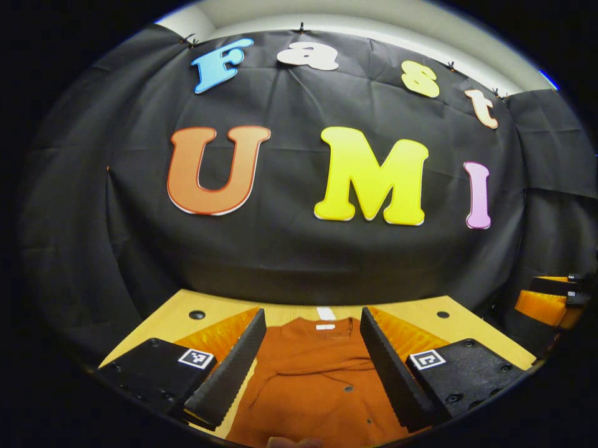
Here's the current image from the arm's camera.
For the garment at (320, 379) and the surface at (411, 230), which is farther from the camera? surface at (411, 230)
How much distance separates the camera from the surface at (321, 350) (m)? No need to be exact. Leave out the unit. 0.41
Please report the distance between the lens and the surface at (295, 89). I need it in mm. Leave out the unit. 488
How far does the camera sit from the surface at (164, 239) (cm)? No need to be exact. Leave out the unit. 55
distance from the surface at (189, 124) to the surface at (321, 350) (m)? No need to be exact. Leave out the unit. 0.84
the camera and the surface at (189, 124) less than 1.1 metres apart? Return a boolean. true
